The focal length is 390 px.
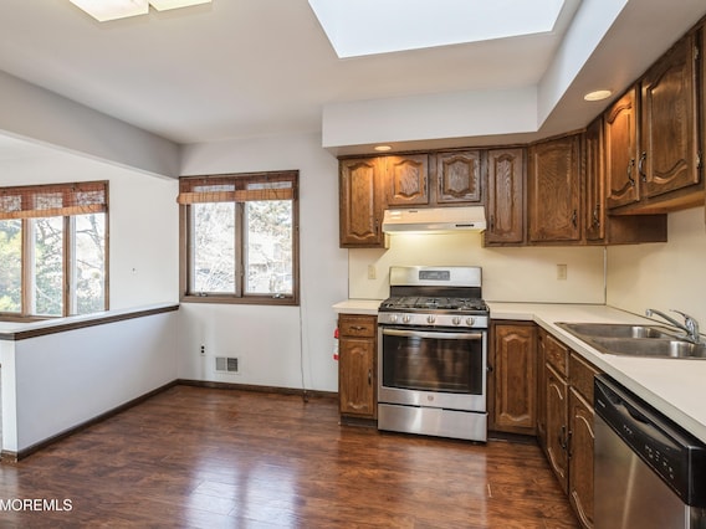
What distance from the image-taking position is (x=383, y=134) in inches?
120

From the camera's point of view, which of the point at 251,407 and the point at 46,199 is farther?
the point at 46,199

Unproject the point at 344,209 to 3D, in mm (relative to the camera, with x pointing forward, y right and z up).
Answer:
(3449, -73, 485)

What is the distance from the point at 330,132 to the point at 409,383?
2072mm

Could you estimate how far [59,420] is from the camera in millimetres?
2928

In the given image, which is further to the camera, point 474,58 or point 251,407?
point 251,407

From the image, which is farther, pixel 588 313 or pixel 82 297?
pixel 82 297

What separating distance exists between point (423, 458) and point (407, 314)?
996mm

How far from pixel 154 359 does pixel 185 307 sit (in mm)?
607

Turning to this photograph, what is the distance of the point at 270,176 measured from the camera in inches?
156

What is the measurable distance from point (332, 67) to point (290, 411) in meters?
2.79

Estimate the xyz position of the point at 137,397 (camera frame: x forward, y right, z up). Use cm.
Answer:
(369, -204, -126)

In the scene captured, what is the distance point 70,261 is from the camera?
181 inches

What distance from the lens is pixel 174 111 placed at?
3.25 meters

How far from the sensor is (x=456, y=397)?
2.94 meters

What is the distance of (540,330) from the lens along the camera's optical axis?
2764 millimetres

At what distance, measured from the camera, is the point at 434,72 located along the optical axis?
2611 mm

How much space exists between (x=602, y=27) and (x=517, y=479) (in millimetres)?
2437

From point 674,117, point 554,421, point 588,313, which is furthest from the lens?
point 588,313

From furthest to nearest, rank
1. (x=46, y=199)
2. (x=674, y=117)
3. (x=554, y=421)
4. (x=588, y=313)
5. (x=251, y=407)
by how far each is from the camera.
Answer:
(x=46, y=199) → (x=251, y=407) → (x=588, y=313) → (x=554, y=421) → (x=674, y=117)

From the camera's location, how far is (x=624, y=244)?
2.56 metres

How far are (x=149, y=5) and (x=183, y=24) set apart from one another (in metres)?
0.18

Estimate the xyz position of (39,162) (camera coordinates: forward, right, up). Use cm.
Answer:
(463, -374, 122)
